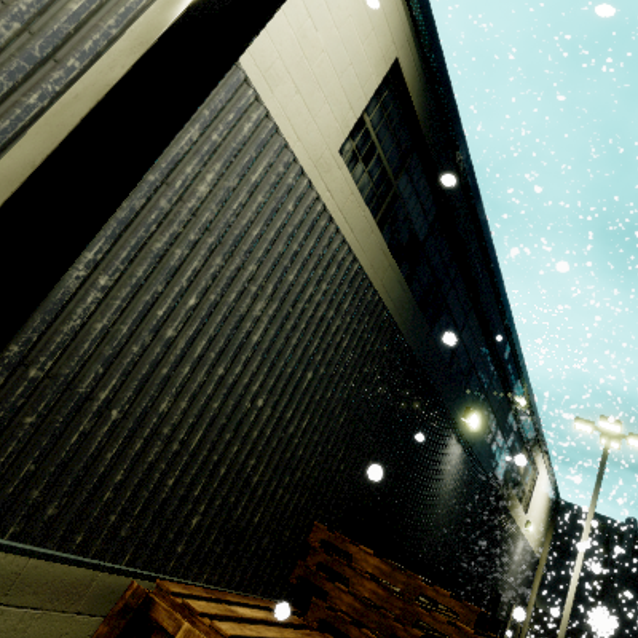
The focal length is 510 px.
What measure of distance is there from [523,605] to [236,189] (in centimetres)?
2180

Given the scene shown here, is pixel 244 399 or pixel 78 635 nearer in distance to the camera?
pixel 78 635

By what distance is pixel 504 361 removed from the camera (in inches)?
448

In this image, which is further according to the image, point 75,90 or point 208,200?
point 208,200

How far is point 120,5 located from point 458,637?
5765 millimetres

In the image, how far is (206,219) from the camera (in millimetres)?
3886

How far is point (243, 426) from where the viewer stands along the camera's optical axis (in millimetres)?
4736

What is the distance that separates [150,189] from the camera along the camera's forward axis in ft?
11.3

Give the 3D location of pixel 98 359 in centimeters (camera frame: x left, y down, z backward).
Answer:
(143, 25, -345)

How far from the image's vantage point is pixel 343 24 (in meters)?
4.63

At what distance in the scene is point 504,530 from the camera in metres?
14.7

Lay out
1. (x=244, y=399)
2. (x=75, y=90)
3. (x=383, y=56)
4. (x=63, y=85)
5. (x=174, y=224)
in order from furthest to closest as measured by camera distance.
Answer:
(x=383, y=56) > (x=244, y=399) > (x=174, y=224) > (x=63, y=85) > (x=75, y=90)

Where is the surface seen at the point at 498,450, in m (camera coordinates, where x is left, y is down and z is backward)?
(-4.60, 3.31, -13.00)

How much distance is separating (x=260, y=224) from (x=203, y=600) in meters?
3.12

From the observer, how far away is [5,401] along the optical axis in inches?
120

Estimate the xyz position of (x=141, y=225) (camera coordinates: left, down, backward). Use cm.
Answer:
(118, -64, -347)

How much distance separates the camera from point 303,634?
4877mm

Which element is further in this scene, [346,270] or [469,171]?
[469,171]

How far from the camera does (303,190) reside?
4693 millimetres

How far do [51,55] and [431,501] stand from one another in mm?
8660

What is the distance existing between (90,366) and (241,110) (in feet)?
7.10

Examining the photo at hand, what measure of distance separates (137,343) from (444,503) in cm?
787

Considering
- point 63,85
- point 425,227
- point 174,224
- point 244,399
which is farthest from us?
point 425,227
